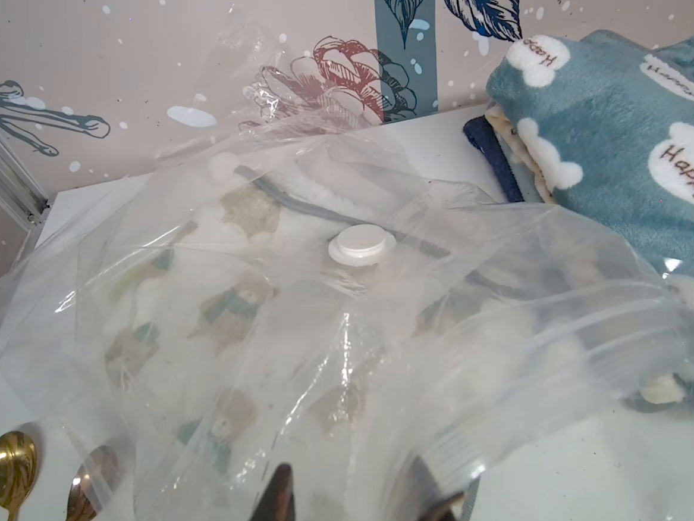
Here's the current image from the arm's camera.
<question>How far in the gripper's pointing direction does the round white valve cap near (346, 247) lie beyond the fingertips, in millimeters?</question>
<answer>283 millimeters in the pointing direction.</answer>
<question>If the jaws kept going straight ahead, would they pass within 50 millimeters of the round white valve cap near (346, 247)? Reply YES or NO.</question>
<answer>NO</answer>
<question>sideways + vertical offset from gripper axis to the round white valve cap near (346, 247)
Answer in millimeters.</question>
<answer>Move the gripper 1 millimeter to the right and 86 millimeters down.</answer>
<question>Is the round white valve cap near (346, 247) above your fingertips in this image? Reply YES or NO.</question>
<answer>YES.</answer>
